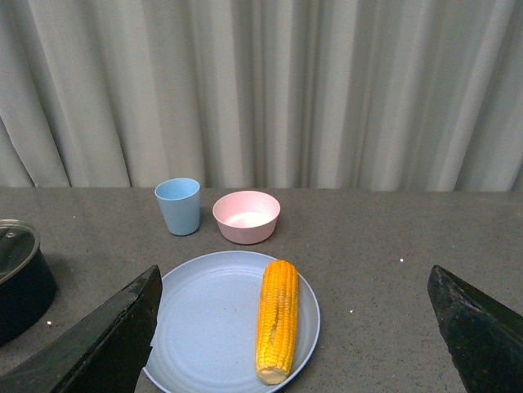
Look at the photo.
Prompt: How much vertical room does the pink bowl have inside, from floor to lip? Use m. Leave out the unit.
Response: 0.040

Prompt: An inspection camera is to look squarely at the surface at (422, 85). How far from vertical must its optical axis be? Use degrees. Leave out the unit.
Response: 90

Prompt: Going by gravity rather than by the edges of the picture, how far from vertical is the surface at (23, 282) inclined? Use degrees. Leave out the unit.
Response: 5

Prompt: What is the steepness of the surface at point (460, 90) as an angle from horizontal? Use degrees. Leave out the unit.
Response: 88

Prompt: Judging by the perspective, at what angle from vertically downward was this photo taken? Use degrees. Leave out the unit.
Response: 61

